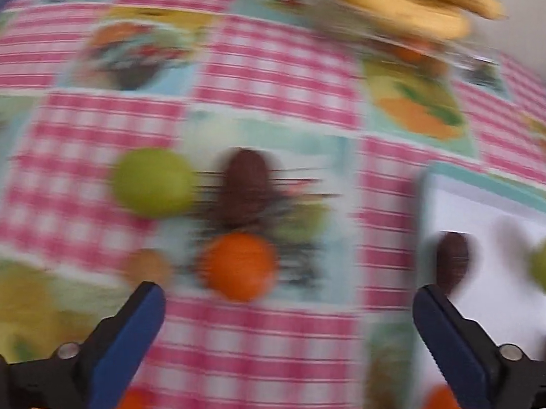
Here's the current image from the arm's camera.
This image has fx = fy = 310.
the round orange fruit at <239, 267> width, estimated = 1.5 in
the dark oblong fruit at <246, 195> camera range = 6.4 in
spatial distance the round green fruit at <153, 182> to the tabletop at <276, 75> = 5.2 in
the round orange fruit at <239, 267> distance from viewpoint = 5.7 in
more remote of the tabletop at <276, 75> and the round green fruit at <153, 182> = the tabletop
